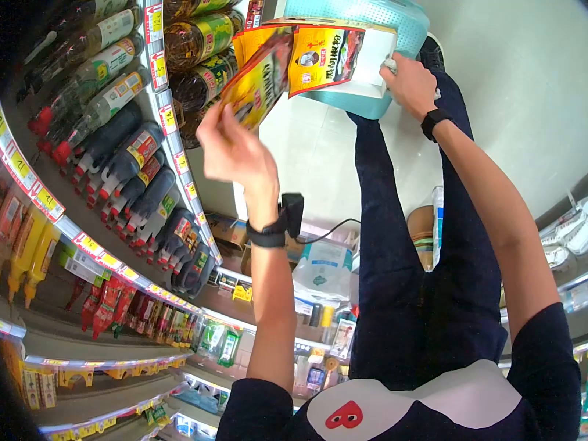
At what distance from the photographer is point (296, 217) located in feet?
1.150

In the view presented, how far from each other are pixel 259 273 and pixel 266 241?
0.060m

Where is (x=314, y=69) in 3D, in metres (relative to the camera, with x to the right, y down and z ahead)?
(0.026, -0.246, 0.308)

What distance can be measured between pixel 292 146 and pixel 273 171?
108.3cm

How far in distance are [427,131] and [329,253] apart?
1.181 m

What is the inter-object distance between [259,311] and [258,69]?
0.342 m

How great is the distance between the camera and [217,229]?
62.47 inches

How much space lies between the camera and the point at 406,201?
1195 millimetres

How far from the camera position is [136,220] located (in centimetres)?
54.9

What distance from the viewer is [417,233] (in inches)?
47.03

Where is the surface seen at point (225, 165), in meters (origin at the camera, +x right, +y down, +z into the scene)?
(-0.071, -0.056, 0.220)

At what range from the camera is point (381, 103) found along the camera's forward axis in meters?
0.436

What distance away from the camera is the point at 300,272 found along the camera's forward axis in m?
1.390

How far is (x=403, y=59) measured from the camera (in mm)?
277

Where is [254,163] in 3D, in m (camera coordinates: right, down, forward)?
(-0.045, -0.064, 0.244)

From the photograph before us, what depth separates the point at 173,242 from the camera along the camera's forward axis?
0.799 meters
